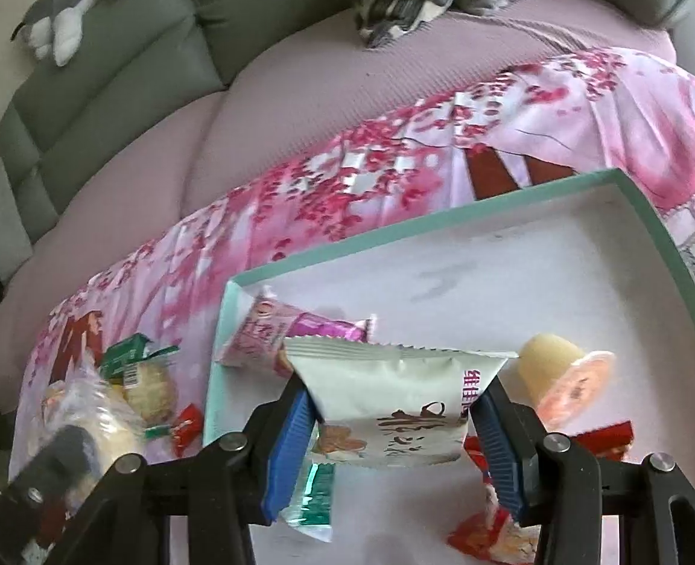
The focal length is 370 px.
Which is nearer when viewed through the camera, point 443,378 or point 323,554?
point 443,378

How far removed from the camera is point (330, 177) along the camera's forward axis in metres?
0.341

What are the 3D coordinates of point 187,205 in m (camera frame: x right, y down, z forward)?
(-0.238, -0.111, 0.506)

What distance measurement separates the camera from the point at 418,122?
33.1 cm

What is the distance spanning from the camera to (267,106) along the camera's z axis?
0.506 meters

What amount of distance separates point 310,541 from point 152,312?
28.6 cm

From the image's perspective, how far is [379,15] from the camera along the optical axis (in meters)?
0.426

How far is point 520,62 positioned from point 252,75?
553 mm

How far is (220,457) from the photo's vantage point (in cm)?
7.5

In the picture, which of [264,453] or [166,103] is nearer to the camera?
[264,453]

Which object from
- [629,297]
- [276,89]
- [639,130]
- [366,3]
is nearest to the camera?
[629,297]

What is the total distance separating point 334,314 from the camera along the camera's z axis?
25.3 centimetres

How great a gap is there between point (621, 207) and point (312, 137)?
1.099 feet

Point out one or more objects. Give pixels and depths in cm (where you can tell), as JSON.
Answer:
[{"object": "red packet", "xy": [498, 530]}, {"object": "cream pouch", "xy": [396, 405], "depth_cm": 9.8}, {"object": "silver-green sachet", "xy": [315, 497], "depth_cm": 17.3}, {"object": "pink packet", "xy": [287, 331]}, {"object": "jelly cup", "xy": [558, 376], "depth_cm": 13.3}]

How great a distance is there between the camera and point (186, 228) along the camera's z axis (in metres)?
0.425

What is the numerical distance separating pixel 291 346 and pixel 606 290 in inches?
7.02

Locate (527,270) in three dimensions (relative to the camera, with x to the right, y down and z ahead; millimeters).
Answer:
(109, -7, 206)

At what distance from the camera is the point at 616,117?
232 millimetres
